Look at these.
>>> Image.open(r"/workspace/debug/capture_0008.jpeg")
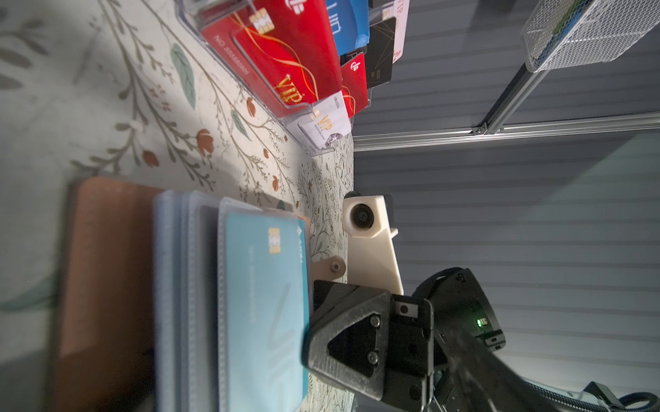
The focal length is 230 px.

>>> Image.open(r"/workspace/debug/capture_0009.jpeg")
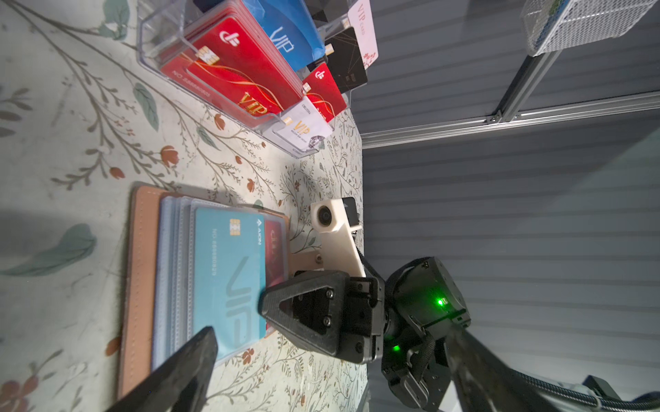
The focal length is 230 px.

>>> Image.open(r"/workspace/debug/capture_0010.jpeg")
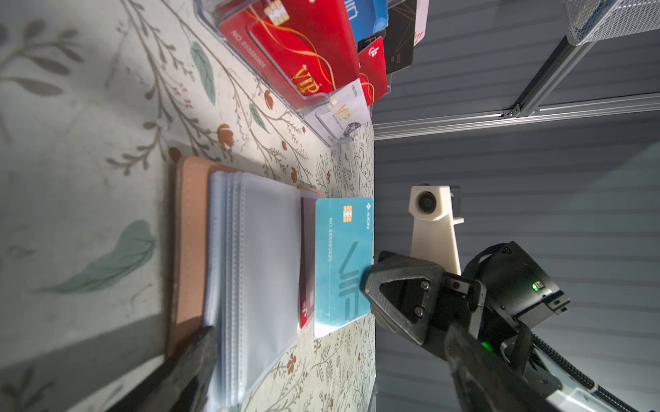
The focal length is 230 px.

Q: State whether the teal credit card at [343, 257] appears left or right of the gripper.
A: right
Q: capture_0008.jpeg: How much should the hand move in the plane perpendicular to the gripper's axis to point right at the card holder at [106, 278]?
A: left: 2.6 in, up: 1.6 in
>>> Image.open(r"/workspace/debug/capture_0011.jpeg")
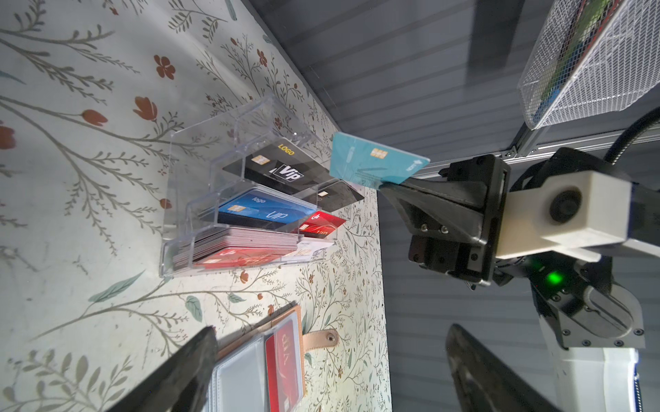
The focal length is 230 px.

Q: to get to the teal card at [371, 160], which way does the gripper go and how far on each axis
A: right: 1.1 in, up: 1.8 in, forward: 3.2 in
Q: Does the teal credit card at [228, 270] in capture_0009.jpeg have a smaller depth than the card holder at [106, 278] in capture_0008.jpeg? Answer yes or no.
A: no
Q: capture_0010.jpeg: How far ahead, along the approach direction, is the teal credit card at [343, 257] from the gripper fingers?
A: about 2.7 in
